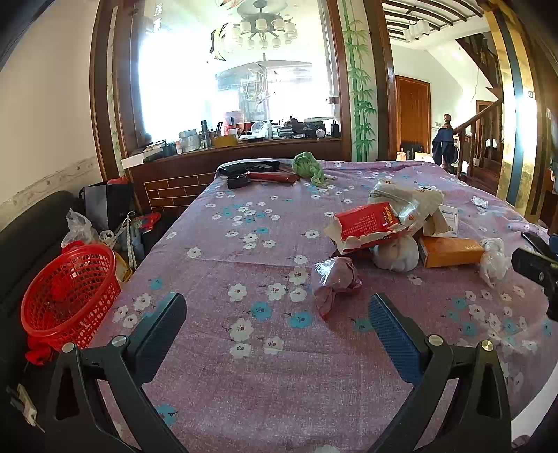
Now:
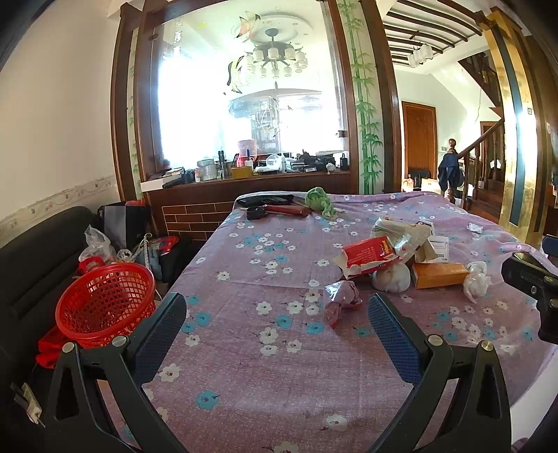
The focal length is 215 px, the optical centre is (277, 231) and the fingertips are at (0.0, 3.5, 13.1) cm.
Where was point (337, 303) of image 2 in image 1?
[329, 288]
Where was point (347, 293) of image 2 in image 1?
[343, 274]
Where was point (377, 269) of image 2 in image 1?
[379, 242]
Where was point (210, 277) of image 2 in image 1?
[179, 255]
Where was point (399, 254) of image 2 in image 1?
[405, 224]
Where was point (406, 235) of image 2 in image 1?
[413, 201]
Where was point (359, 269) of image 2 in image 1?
[358, 242]
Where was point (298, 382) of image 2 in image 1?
[278, 397]
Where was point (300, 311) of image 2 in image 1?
[282, 296]
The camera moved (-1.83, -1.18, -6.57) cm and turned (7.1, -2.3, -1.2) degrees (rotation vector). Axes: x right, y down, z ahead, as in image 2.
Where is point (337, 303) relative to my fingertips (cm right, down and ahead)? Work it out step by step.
Same point in image 1: (329, 288)
Lens distortion: too large to triangulate
Depth by eye ≈ 23.9 cm
Right of the camera ≈ 7.1 cm
Down from the camera ≈ 8.5 cm
From the fingertips = (right, down, depth) − fingertips = (7.1, 8.5, 23.9) − (0.0, 3.5, 13.1) = (7.1, 5.0, 10.8) cm
Would closing now pinch that exact spot? no
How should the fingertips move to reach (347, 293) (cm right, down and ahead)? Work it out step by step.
Same point in image 1: (343, 274)
Lens distortion: too large to triangulate
Depth by eye ≈ 24.5 cm
Right of the camera ≈ 8.5 cm
Down from the camera ≈ 7.5 cm
From the fingertips = (right, down, depth) − fingertips = (8.5, 7.5, 24.5) − (0.0, 3.5, 13.1) = (8.5, 4.0, 11.4) cm
Would closing now pinch that exact spot? no
